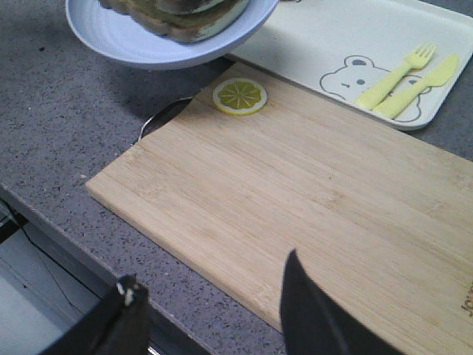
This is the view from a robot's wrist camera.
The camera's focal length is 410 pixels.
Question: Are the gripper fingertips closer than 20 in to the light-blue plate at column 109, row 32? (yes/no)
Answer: Yes

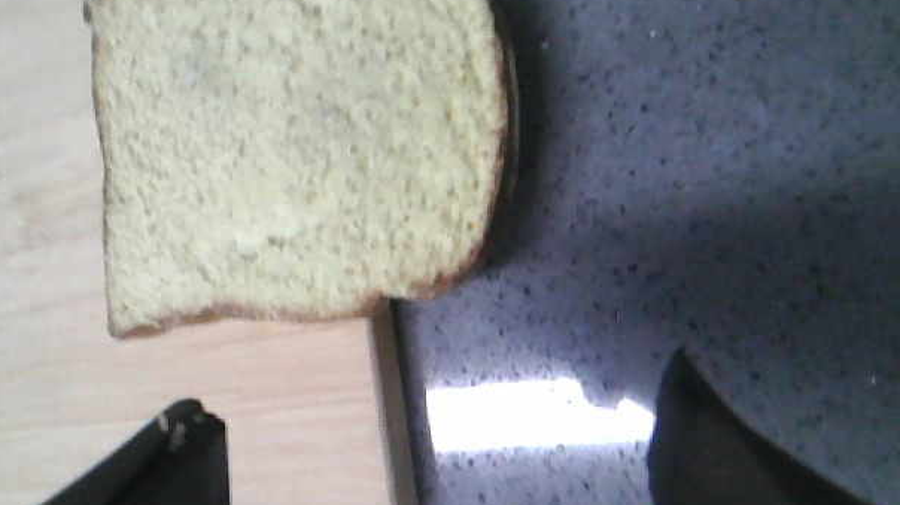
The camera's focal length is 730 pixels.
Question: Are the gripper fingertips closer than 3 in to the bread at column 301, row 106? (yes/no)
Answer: No

